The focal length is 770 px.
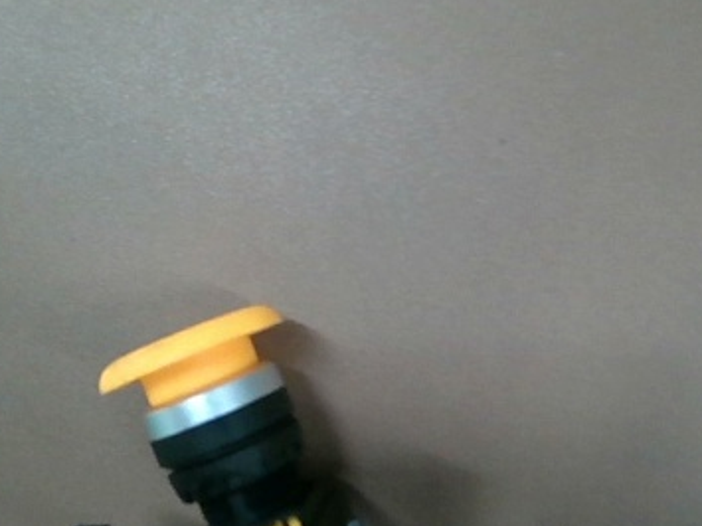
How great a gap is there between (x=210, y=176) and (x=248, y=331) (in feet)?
0.15

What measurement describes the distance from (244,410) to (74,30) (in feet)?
0.34

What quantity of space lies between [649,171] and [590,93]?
0.02 meters

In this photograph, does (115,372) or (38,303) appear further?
(38,303)

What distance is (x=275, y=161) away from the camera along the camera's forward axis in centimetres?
17.9

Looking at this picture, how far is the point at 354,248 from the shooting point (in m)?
0.18

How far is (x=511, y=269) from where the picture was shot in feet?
0.56

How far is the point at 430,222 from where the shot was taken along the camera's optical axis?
0.17m

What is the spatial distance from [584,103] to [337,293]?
0.07 m

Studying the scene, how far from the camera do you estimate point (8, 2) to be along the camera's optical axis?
0.19 meters

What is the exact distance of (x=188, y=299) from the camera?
0.18 metres

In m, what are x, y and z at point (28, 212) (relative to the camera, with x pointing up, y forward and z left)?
(0.012, 0.187, 0.077)

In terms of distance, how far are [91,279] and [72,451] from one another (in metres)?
0.04

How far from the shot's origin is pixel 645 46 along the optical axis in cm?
16.9

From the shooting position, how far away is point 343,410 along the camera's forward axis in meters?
0.18

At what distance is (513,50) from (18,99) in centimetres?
11.8

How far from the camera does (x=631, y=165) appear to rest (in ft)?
0.55

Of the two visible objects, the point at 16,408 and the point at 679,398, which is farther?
the point at 16,408

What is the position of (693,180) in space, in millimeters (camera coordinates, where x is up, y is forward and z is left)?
(18, 166, -76)

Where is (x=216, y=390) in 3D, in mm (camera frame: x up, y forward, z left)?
(-24, 148, 26)

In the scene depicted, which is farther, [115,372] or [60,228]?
[60,228]
